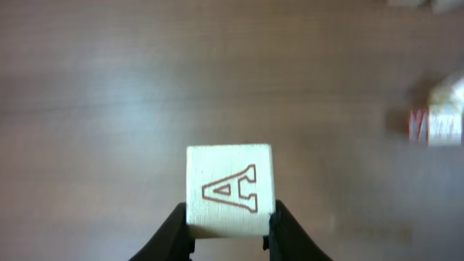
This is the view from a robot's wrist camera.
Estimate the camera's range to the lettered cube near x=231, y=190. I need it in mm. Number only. 85
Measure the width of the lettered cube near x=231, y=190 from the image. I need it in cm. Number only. 3.2
